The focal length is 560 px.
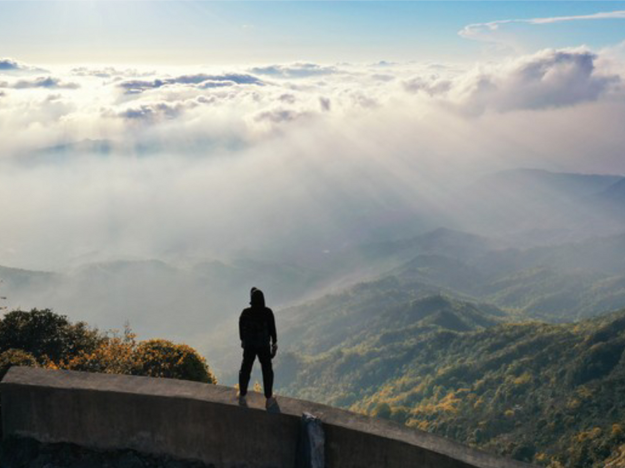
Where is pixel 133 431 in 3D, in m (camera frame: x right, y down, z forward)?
(-3.13, 3.44, 9.68)

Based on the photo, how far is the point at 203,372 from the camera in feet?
54.6

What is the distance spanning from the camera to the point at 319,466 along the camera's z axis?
905 centimetres

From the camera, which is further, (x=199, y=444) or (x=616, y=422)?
(x=616, y=422)

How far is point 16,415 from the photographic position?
32.9 ft

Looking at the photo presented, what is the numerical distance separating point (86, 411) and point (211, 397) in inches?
88.2

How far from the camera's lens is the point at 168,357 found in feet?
52.5

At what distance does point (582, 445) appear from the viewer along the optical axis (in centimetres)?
5885

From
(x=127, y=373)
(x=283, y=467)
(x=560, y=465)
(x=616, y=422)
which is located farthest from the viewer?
(x=616, y=422)

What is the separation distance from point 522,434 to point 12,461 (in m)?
77.1

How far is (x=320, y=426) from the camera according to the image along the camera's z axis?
9.23m

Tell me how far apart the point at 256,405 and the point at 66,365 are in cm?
868

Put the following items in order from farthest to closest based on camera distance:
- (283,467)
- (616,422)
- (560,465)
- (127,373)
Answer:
(616,422) → (560,465) → (127,373) → (283,467)

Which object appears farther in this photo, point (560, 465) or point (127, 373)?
point (560, 465)

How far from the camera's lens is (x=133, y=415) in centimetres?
968

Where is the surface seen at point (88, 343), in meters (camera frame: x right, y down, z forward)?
(-7.46, 3.65, 18.46)

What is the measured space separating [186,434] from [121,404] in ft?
4.11

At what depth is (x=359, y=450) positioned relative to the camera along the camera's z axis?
9.30 metres

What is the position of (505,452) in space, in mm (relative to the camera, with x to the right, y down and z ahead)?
(23148, 26231, 67848)

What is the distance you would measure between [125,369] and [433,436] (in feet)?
29.5

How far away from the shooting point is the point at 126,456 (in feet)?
31.6

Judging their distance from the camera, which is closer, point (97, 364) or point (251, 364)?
point (251, 364)

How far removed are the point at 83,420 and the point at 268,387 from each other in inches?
131
